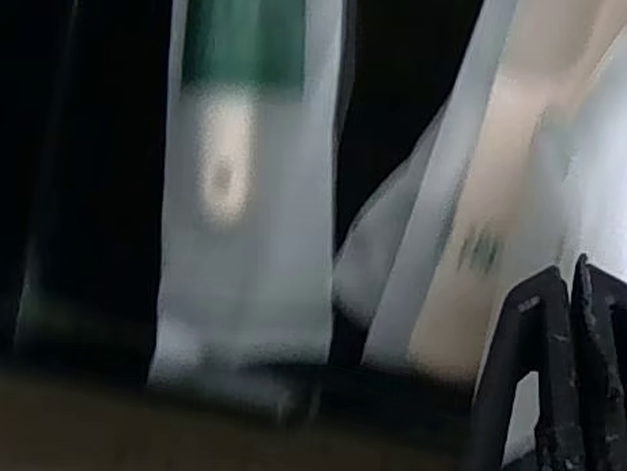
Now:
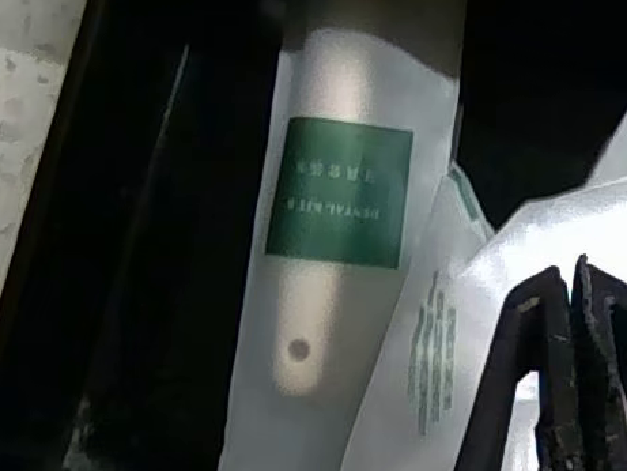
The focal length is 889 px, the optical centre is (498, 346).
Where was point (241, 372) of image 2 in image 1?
[170, 205]
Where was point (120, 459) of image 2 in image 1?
[69, 289]
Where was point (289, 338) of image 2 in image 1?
[212, 170]
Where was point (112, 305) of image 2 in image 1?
[51, 159]
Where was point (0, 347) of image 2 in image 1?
out of view
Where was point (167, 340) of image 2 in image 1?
[105, 189]
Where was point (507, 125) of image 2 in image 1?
out of view
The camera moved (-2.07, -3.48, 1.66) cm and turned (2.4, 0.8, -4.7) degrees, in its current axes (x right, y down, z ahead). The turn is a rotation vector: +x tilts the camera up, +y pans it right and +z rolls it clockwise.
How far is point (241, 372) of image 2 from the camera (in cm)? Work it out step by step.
Same point in image 1: (170, 205)
Lens distortion: small
Corrected for the turn = (170, 205) rotated by (-2.4, -0.8, 4.7) degrees = (169, 215)
Parallax in y = 215 − 372 = -157 px
Pixels from centre = 215 − 346 = -131 px
Depth = (focal length × move down − pixels from centre × move ahead) / parallax = (889 × (-3.48) − (-131) × 1.66) / (-157) = (-3093.72 − (-217.46)) / (-157) = -2876.26 / (-157) = 18.3 cm
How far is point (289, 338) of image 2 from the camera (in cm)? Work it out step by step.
Same point in image 1: (212, 170)
Lens distortion: small
Corrected for the turn = (212, 170) rotated by (-2.4, -0.8, 4.7) degrees = (214, 184)
Parallax in y = 184 − 338 = -154 px
Pixels from centre = 184 − 346 = -162 px
Depth = (focal length × move down − pixels from centre × move ahead) / parallax = (889 × (-3.48) − (-162) × 1.66) / (-154) = (-3093.72 − (-268.92)) / (-154) = -2824.8 / (-154) = 18.3 cm
